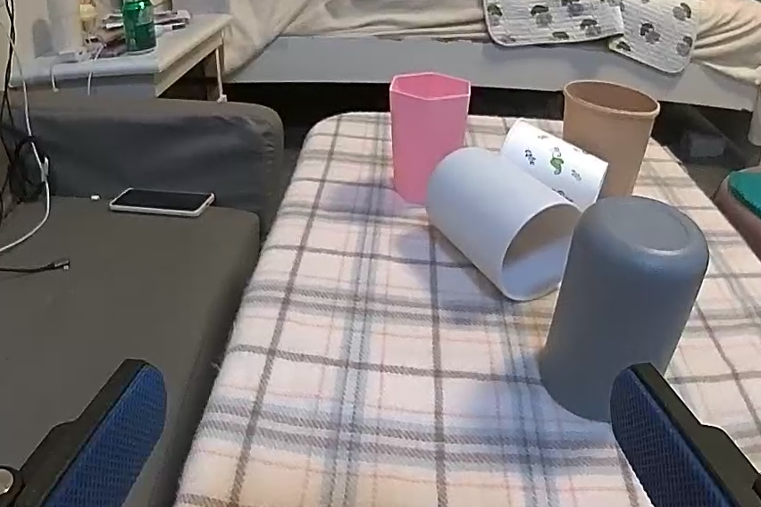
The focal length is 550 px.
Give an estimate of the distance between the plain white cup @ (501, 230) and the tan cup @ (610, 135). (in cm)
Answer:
It comes to 17.6 centimeters.
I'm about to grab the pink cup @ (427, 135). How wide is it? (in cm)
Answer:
I'd put it at 5.8 centimeters.
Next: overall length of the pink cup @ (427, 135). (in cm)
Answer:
close to 10.9 centimeters
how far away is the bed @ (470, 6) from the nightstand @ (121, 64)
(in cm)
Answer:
Approximately 92.7 centimeters.
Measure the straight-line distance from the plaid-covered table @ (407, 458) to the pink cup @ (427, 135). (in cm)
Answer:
That's roughly 24.8 centimeters.
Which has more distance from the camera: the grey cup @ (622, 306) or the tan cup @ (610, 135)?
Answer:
The tan cup, it's more distant.
